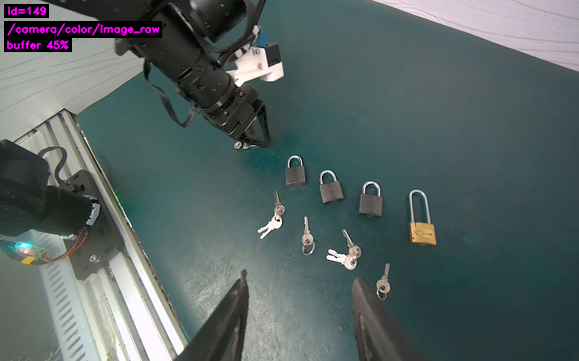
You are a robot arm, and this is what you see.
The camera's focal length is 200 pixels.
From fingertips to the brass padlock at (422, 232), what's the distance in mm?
Estimated at 238 mm.
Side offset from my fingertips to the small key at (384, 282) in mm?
Just about 108 mm to the right.
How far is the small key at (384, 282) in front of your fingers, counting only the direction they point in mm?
Estimated 111 mm.
